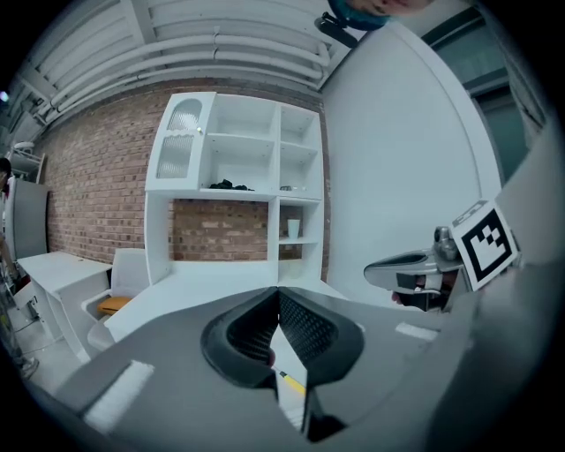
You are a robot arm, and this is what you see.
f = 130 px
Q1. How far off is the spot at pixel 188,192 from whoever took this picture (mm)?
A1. 628 mm

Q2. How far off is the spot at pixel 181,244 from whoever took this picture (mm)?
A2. 840 mm

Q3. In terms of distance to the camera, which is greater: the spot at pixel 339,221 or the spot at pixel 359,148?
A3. The spot at pixel 339,221

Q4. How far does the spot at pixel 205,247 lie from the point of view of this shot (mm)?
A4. 893 mm

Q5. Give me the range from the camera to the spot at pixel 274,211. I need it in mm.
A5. 777 mm

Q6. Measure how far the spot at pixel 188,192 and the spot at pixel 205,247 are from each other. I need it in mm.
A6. 435 mm

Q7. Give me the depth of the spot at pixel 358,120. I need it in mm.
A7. 819 mm

